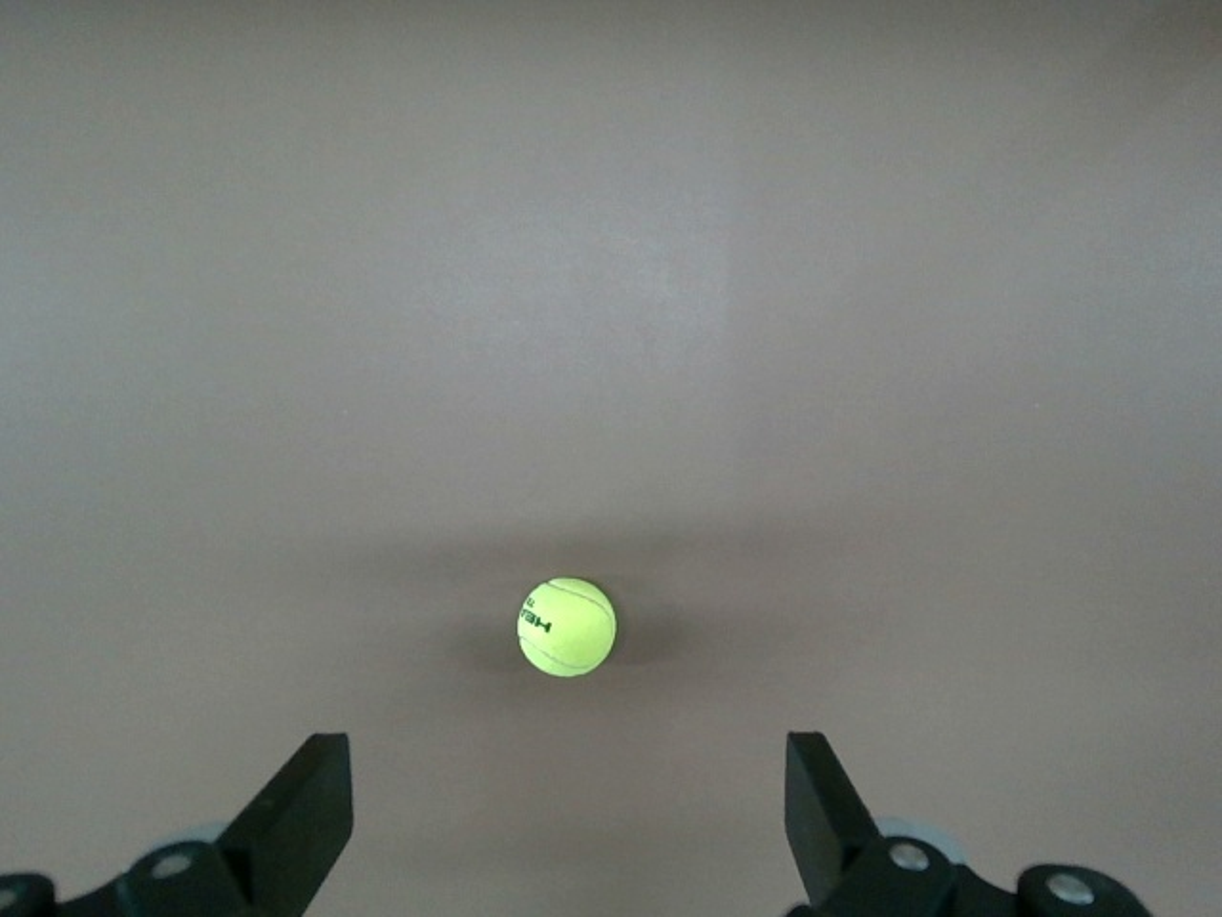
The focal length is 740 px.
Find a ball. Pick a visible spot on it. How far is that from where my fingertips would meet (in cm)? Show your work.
Where the fingertips would meet: pixel (570, 746), depth ≈ 16.4 cm
Ball: pixel (569, 627), depth ≈ 47.3 cm
Forward = object depth - fingertip depth = 47.3 - 16.4 = 30.9 cm
Right of the fingertips ≈ -2.0 cm
Down from the fingertips ≈ 4.0 cm
Total distance = sqrt(forward^2 + right^2 + down^2) = sqrt(30.9^2 + (-2.0)^2 + 4.0^2) = 31.2 cm
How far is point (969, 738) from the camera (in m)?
0.549
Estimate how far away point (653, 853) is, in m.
0.553
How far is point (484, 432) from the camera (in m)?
0.520
